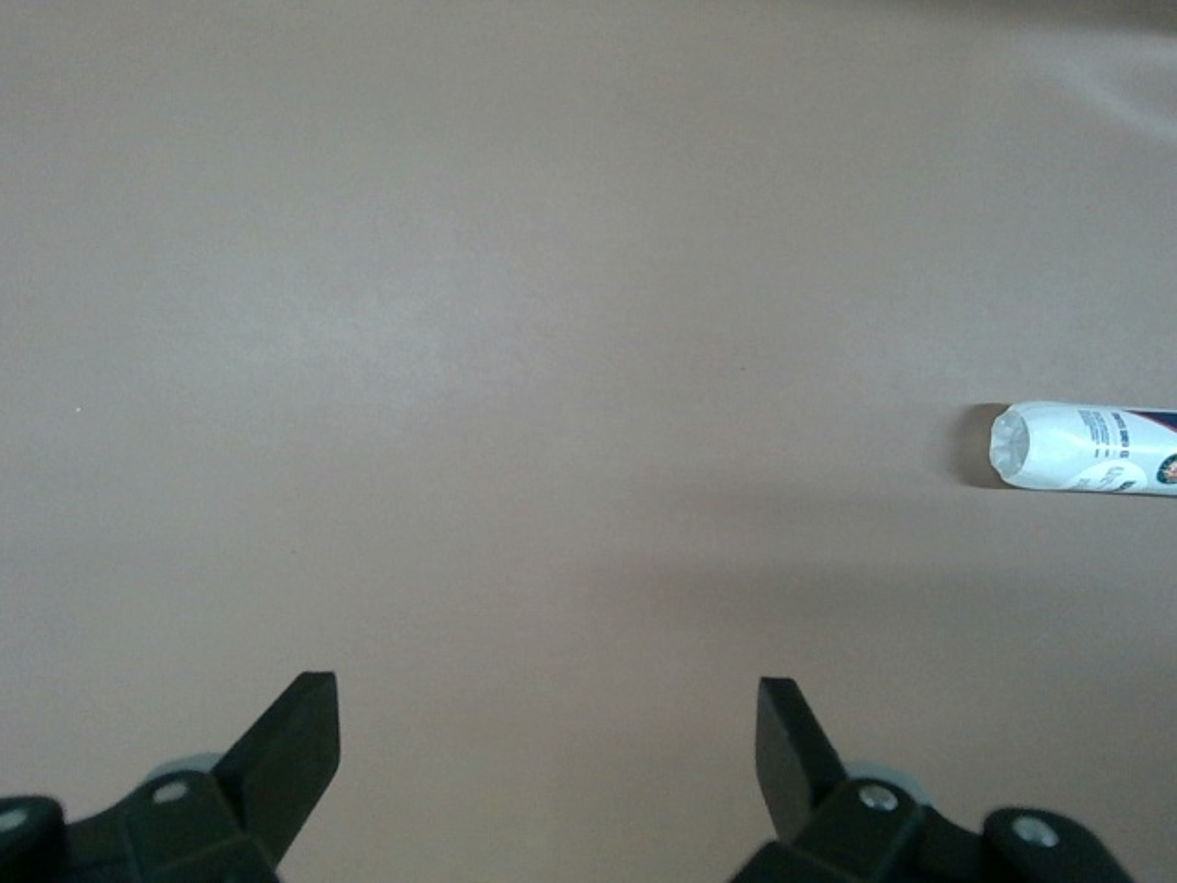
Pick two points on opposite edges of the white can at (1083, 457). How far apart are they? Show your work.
True span ≈ 7.2 cm
Opposite edges: (1082, 491), (1086, 404)
Apparent span = √((1086 − 1082)² + (491 − 404)²) = 87 px
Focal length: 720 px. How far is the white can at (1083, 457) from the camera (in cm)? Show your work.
Depth = focal length × true span ÷ apparent span = 720 × 7.2 ÷ 87 = 59.6 cm
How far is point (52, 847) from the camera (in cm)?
9.6
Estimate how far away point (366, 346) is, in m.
0.630
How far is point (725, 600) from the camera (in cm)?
64.9
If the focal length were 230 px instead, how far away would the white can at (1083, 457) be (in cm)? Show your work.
Depth = focal length × true span ÷ apparent span = 230 × 7.2 ÷ 87 = 19.0 cm
